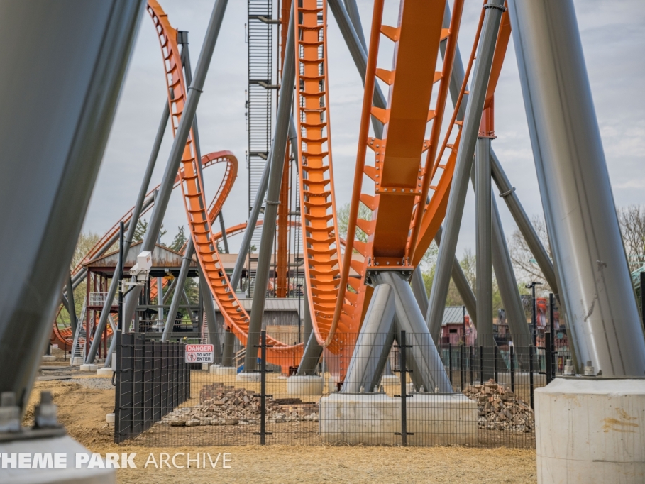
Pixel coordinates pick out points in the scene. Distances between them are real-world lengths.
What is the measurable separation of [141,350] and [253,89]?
2077 centimetres

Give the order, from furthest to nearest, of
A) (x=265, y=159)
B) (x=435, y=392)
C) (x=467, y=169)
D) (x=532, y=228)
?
(x=265, y=159) > (x=532, y=228) > (x=467, y=169) > (x=435, y=392)

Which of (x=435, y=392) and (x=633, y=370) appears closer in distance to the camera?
(x=633, y=370)

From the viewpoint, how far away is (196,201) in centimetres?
2228

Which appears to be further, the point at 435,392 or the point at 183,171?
the point at 183,171

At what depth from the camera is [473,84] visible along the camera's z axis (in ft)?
39.7

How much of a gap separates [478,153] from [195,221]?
10377 mm

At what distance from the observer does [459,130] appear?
1300cm

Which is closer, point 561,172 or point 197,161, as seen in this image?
point 561,172

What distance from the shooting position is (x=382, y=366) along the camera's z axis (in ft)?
29.5

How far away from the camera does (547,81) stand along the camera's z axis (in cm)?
270

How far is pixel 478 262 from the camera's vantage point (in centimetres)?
1458

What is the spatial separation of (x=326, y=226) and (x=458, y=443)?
686 centimetres

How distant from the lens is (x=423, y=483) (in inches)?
244

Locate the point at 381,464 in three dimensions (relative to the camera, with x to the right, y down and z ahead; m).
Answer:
(0.59, 2.22, 7.17)

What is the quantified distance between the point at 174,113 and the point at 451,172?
40.9ft

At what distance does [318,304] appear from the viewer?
14898mm

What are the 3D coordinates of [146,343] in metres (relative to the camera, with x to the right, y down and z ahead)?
(-2.52, 1.45, 10.28)

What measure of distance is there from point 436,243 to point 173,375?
8.86 meters

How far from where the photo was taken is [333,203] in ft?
45.6

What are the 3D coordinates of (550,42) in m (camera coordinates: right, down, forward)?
(0.86, -0.75, 2.72)

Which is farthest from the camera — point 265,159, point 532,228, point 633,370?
point 265,159

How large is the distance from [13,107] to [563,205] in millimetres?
2142
